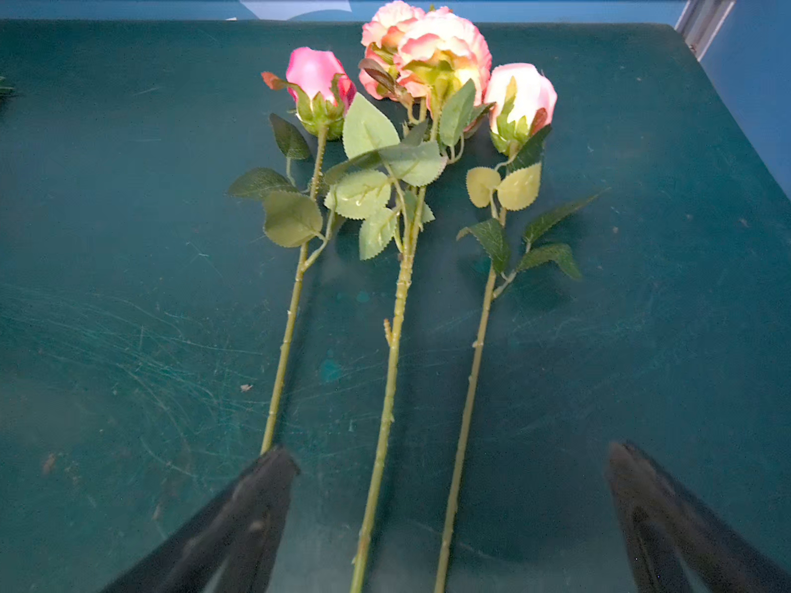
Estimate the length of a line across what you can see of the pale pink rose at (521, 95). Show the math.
Physical size ~ 5.4 cm
Opposite edges: (485, 99), (556, 92)
Size in pixels = sqrt((556 - 485)**2 + (99 - 92)**2) = 71 px
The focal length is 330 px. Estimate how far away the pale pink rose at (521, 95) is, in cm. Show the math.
Distance = focal length * physical size / size in pixels = 330 * 5.4 / 71 = 25.1 cm
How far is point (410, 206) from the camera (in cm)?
22.4
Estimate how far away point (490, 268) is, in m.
0.23
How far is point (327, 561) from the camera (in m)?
0.15
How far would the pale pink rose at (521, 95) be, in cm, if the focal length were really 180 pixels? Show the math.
Distance = focal length * physical size / size in pixels = 180 * 5.4 / 71 = 13.7 cm
